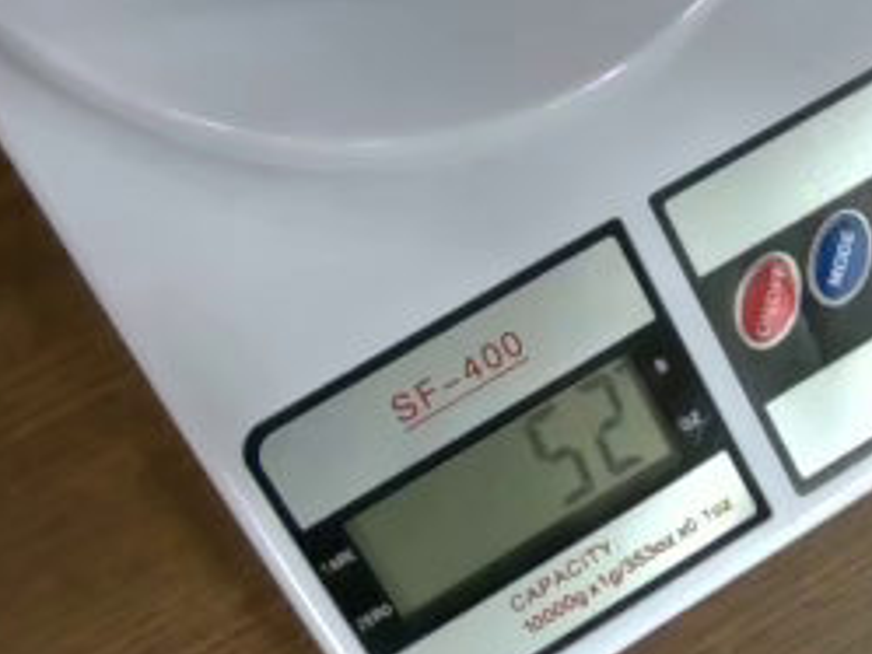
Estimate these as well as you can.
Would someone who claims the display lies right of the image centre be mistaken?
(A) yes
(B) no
(B) no

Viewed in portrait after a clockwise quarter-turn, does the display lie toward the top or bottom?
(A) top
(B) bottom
(B) bottom

